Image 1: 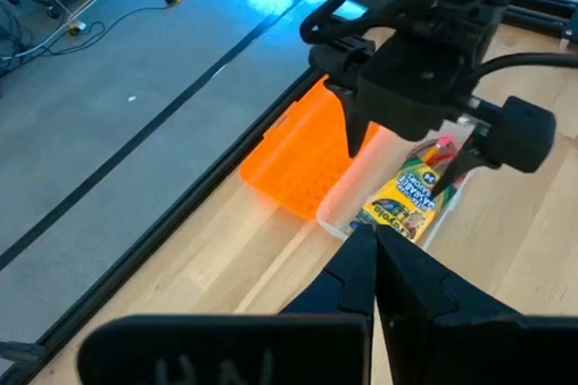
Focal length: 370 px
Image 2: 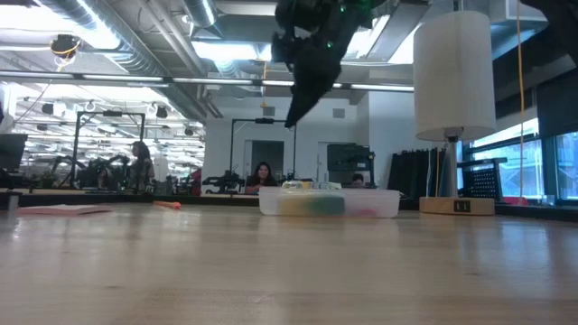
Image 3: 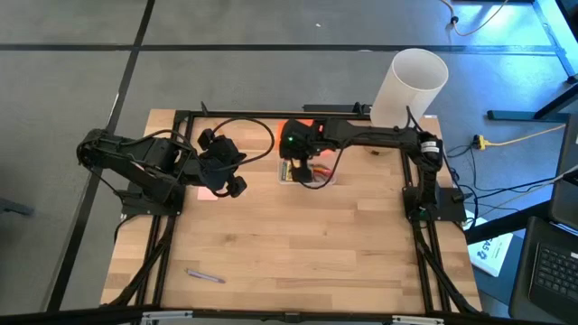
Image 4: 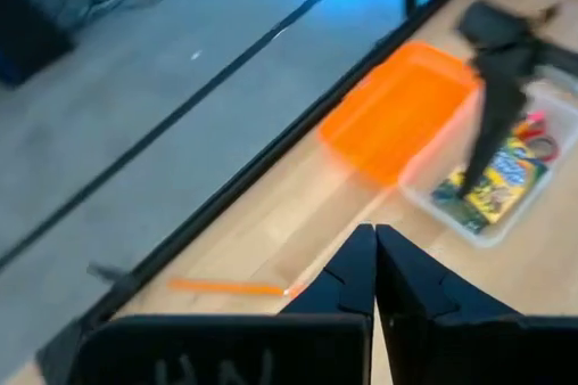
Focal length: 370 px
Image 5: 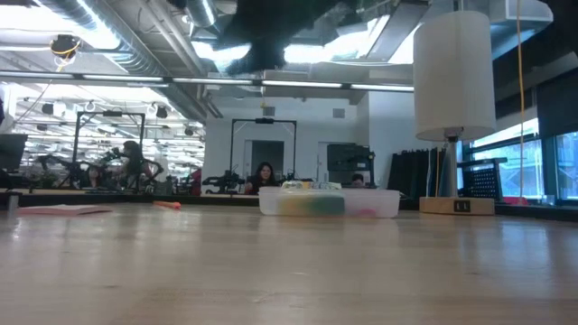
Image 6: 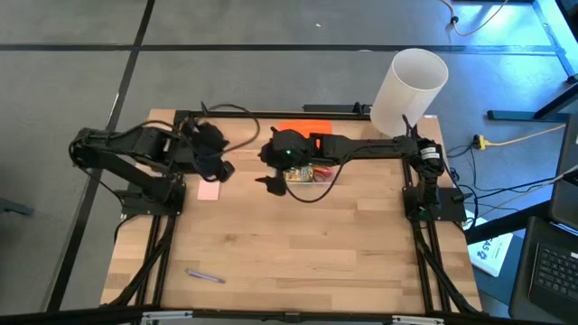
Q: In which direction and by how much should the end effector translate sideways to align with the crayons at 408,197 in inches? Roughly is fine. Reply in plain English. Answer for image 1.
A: With respect to the gripper tips, the lateral displacement of the crayons at 408,197 is 3 in right.
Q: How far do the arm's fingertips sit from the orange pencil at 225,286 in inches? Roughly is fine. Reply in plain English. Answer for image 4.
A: Measured from the fingertips, the orange pencil at 225,286 is 15 in away.
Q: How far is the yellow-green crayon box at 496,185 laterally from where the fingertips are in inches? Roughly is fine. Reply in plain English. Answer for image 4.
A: Compared with the fingertips, the yellow-green crayon box at 496,185 sits off to the side by 7 in right.
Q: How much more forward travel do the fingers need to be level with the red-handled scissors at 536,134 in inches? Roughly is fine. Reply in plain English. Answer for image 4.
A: The remaining forward travel before the fingers are even with the red-handled scissors at 536,134 is 14 in.
